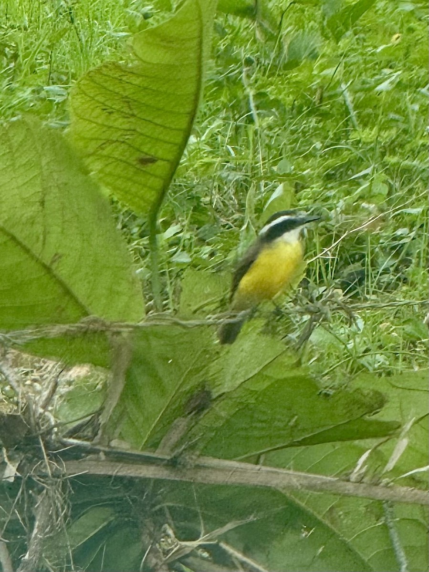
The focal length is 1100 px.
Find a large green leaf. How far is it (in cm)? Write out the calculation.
Position in the image: (287, 414)
Edges: (196, 426), (381, 406)
Span in the image = sqrt((381 - 196)**2 + (426 - 406)**2) = 186 px
Actual span ~ 20.1 cm
Distance = focal length * actual span / span in the image = 1100 * 20.1 / 186 = 118.9 cm
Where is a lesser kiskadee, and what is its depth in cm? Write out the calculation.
Position in the image: (266, 268)
Edges: (220, 342), (300, 212)
Span in the image = sqrt((300 - 220)**2 + (342 - 212)**2) = 153 px
Actual span ~ 16.0 cm
Distance = focal length * actual span / span in the image = 1100 * 16.0 / 153 = 115.0 cm
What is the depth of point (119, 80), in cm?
113.4
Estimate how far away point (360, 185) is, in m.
1.197
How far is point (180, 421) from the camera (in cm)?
118.3
